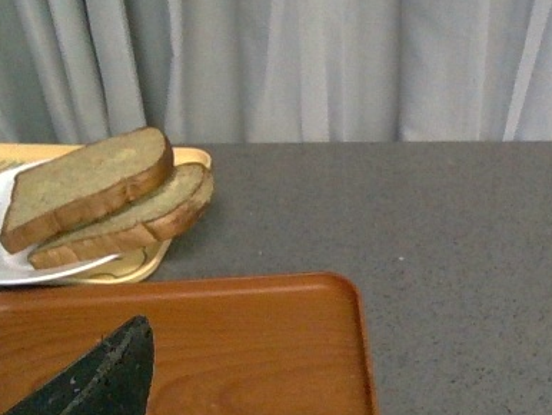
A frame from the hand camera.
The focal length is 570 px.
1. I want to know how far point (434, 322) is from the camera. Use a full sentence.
As far as I can tell, point (434, 322) is 42.2 centimetres from the camera.
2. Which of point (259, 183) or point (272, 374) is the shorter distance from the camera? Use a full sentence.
Between point (259, 183) and point (272, 374), the lens is nearest to point (272, 374).
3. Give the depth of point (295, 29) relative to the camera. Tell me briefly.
Looking through the camera, point (295, 29) is about 59.7 centimetres away.
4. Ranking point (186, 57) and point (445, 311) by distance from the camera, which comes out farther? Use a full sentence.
Out of point (186, 57) and point (445, 311), the one further from the camera is point (186, 57).
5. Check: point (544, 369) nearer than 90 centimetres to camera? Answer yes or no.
yes
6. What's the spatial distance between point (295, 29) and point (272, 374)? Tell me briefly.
The straight-line distance between point (295, 29) and point (272, 374) is 36.3 centimetres.
